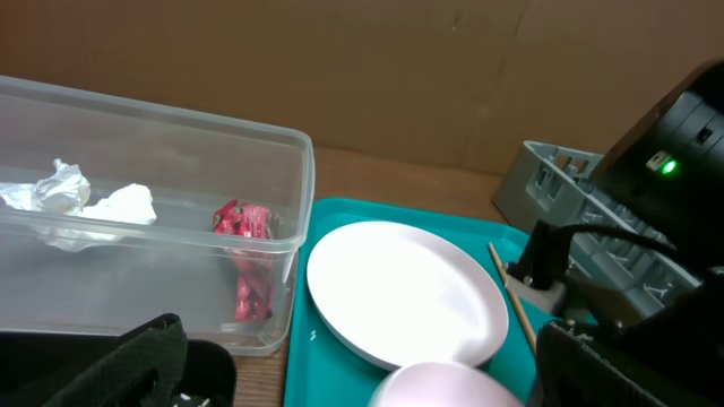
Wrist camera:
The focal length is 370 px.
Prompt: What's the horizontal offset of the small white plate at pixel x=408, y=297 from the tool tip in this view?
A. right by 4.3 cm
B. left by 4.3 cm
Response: A. right by 4.3 cm

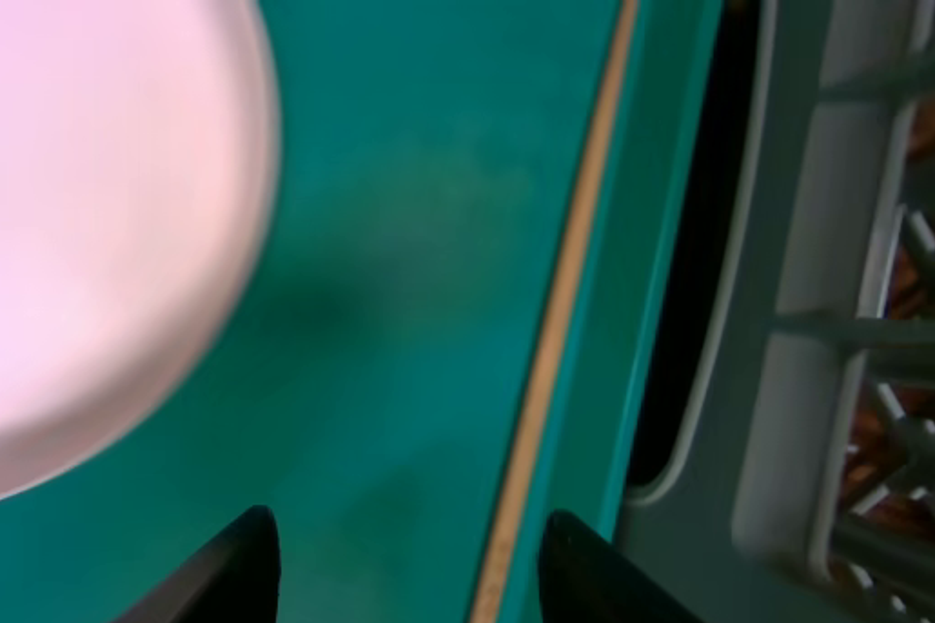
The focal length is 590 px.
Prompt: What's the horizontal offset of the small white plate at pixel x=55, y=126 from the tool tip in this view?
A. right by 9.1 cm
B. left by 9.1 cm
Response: B. left by 9.1 cm

